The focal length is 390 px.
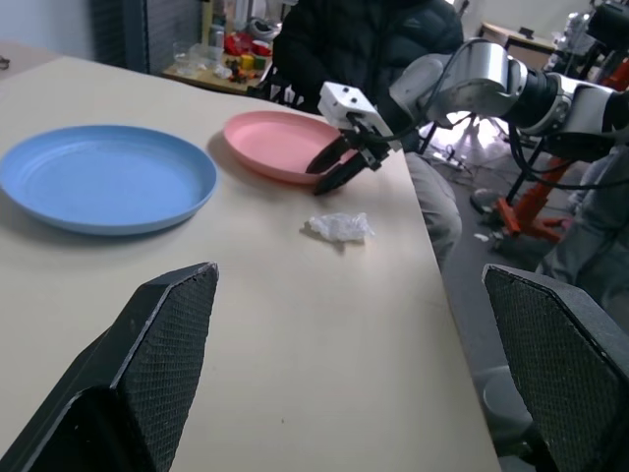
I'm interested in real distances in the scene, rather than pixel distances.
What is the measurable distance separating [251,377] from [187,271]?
181mm

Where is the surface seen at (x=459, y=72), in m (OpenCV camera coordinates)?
(0.147, -0.167, 0.380)

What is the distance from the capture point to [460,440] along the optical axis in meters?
0.246

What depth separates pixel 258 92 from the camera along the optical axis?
1.196 meters

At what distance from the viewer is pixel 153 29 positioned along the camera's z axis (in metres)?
1.002

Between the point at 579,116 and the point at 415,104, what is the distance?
164 millimetres

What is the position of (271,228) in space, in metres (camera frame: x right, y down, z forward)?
(-0.040, -0.011, 0.382)

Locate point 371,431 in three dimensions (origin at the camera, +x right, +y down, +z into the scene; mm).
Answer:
(37, 119, 237)

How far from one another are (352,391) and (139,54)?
1.076m

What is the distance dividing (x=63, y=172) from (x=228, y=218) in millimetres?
164

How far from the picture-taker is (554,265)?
1.380 m

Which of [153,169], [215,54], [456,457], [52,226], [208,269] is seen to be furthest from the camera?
[215,54]

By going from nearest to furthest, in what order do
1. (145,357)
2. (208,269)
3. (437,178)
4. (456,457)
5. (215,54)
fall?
(145,357)
(208,269)
(456,457)
(437,178)
(215,54)

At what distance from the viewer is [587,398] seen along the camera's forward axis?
6.5 centimetres

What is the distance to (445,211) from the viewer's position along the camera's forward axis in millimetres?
929

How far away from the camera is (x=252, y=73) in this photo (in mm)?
1288

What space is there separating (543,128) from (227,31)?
50.01 inches

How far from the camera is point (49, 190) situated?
0.343m

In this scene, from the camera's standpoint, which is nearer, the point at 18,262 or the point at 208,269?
the point at 208,269

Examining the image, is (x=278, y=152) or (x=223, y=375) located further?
(x=278, y=152)

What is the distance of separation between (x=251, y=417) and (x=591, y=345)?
0.204 metres

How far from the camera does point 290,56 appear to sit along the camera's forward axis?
3.524 ft

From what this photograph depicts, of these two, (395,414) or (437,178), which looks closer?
(395,414)
